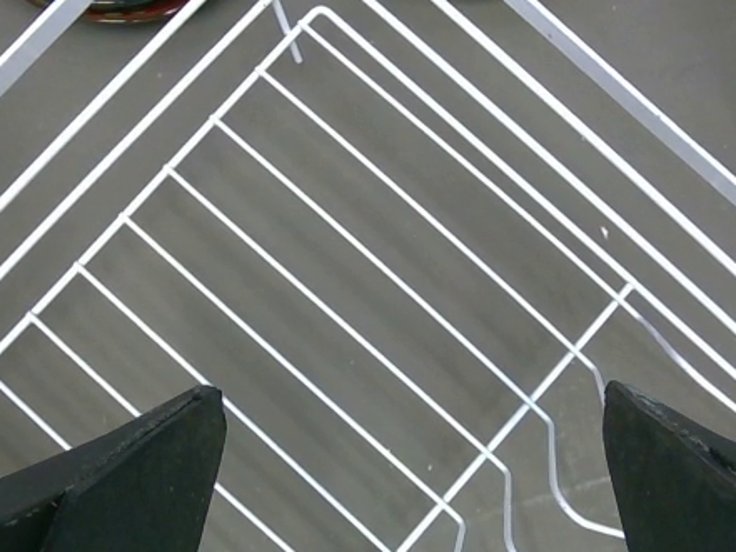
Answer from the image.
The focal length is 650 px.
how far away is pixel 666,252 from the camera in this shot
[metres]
Around 0.327 meters

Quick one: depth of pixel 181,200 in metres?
Around 0.333 meters

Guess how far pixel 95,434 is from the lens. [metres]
Around 0.307 meters

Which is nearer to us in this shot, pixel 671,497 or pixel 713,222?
Pixel 671,497

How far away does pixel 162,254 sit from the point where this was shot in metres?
Around 0.322 meters

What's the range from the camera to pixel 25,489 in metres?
Around 0.088 meters

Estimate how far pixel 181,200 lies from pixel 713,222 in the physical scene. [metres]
Around 0.273 meters

